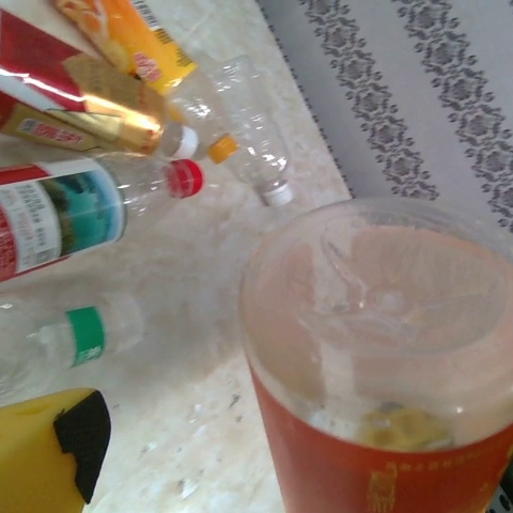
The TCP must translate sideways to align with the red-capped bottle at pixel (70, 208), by 14.2 centimeters left.
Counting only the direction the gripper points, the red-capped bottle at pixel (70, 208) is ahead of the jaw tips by 16.4 centimeters.
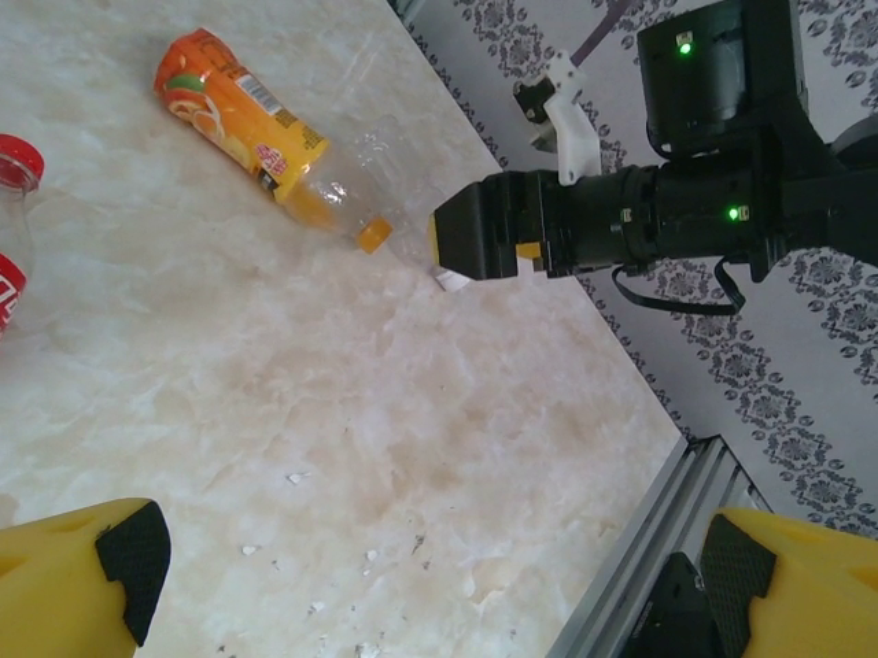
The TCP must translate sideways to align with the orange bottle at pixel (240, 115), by 14.1 centimeters left.
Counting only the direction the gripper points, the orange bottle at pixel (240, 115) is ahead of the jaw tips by 34.8 centimeters.
